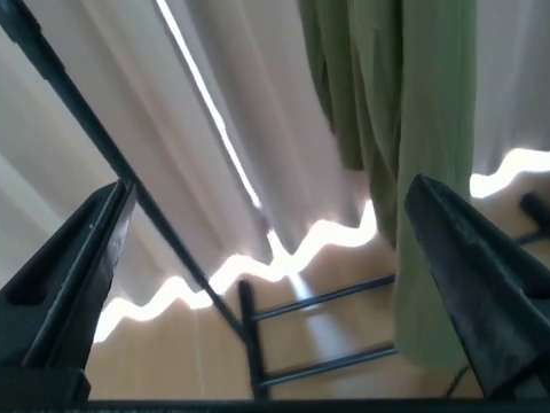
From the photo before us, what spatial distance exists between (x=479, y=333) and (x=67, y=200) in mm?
828

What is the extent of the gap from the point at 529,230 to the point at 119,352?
1.07m

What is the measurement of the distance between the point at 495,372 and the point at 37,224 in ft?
2.98

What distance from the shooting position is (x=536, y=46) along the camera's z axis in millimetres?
727

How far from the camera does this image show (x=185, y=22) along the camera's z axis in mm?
595

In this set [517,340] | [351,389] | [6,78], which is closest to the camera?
[517,340]

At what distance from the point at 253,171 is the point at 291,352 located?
1.410 feet

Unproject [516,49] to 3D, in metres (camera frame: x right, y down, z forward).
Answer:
(0.438, -0.287, 0.726)

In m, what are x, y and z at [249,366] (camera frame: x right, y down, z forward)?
(-0.063, 0.370, 0.862)

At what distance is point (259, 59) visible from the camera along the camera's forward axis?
26.44 inches

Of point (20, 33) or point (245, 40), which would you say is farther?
point (245, 40)

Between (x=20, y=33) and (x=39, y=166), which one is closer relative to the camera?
(x=20, y=33)

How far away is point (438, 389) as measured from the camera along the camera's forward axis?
78.4cm

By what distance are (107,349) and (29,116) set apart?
2.234ft

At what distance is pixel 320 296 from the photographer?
94.6 cm

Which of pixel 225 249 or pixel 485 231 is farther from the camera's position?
pixel 225 249

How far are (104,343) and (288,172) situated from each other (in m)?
0.72

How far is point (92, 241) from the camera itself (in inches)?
5.00

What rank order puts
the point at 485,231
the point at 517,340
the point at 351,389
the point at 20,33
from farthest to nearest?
the point at 351,389, the point at 20,33, the point at 485,231, the point at 517,340

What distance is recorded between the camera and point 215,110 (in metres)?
0.71

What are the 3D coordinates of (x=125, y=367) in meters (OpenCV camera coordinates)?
(-0.399, 0.428, 0.957)

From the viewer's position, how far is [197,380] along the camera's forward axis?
887mm

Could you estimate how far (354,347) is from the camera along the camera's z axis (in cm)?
85.7
